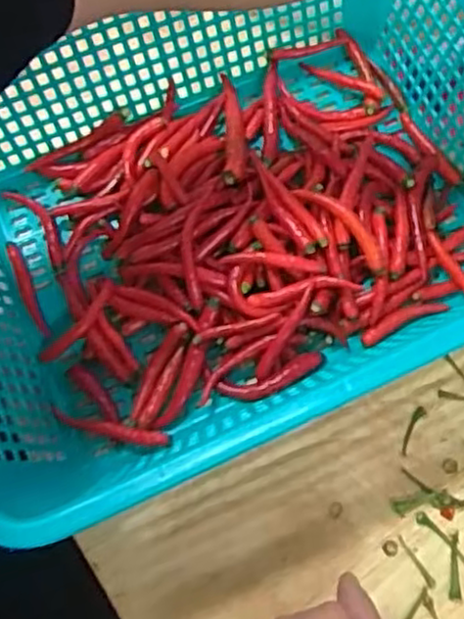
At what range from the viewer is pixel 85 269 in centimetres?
50.4

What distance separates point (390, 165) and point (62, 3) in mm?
264

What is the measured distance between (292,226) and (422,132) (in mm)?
134

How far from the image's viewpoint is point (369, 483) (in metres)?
0.455

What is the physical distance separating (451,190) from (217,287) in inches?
7.22

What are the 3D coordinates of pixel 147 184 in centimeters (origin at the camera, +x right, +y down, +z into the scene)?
(-5.8, -8.7, 48.9)

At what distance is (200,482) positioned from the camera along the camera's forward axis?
0.462m

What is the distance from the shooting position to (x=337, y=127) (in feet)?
1.684

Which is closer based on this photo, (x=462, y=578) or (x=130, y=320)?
(x=462, y=578)

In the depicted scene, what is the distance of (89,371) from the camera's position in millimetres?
476

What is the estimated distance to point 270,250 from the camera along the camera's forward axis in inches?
18.08

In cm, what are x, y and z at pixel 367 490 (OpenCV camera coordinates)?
(8.5, 11.1, 45.4)

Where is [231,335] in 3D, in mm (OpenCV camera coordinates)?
(0, 15, 460)

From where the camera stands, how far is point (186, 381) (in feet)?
1.504

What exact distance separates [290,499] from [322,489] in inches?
0.82

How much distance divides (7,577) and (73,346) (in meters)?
0.141

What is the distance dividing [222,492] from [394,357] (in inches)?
6.27

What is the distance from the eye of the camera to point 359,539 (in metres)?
0.445

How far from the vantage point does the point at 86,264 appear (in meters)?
0.504
